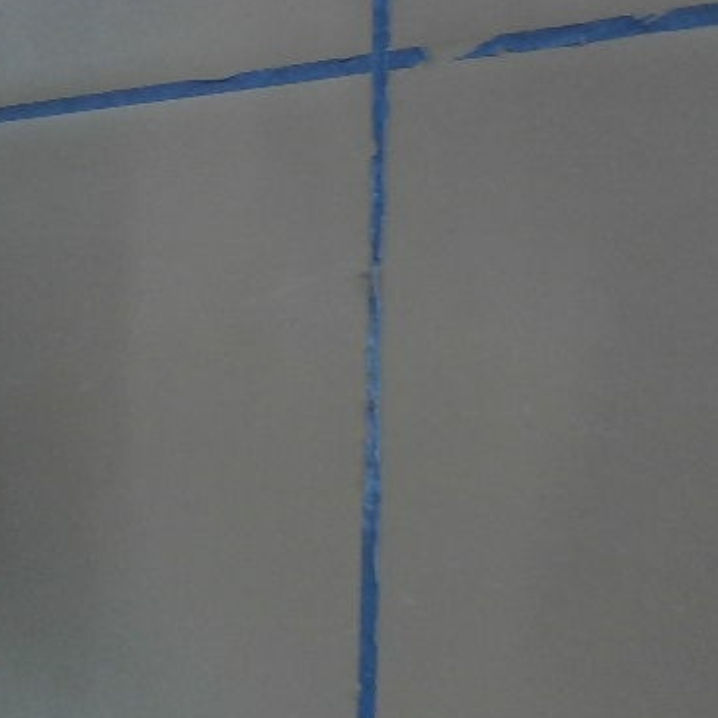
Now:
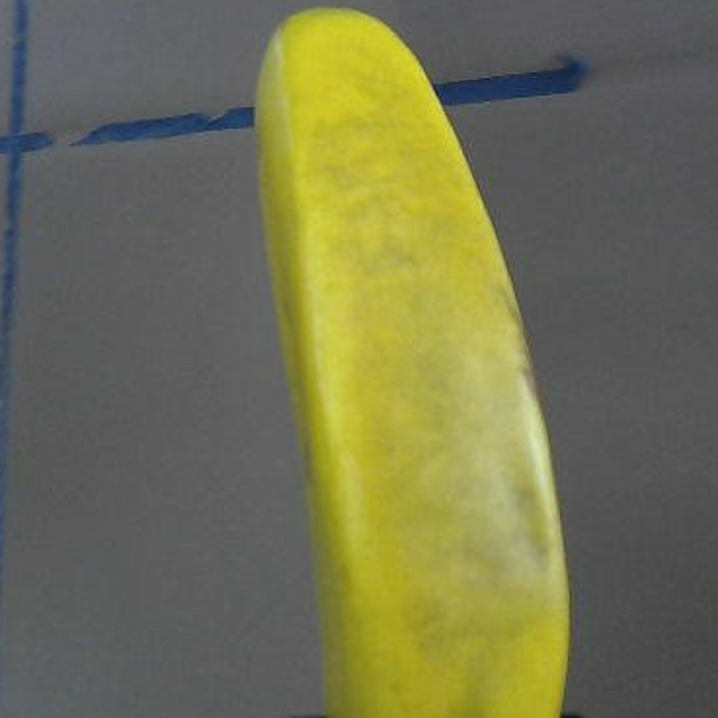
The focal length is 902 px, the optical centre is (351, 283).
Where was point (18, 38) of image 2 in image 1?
out of view
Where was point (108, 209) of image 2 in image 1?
[507, 125]
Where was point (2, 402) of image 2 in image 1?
[378, 338]
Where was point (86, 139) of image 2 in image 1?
[472, 51]
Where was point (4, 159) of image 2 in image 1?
[363, 77]
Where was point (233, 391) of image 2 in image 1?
[690, 312]
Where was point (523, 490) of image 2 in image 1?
out of view
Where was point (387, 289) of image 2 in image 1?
out of view
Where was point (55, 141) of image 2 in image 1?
[431, 55]
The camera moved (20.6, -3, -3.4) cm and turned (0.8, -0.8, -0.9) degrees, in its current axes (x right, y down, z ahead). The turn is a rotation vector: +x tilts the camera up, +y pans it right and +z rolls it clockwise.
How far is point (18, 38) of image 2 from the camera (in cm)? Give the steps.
Match in image 1: out of view, so can't triangulate
Depth: about 50.1 cm
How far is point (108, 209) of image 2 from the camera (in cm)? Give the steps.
Match in image 1: (507, 125)
Lens distortion: small
Without the rotation = (507, 125) rotated by (-0.8, 0.8, 0.9) degrees = (522, 140)
Parallax in x = 522 - 108 = 414 px
Pixels from centre = 522 - 351 = 171 px
Depth = (focal length * move right - pixels from centre * move ahead) / parallax = (902 * 20.6 - 171 * (-3.4)) / 414 = (18581.2 - (-581.4)) / 414 = 19162.6 / 414 = 46.3 cm
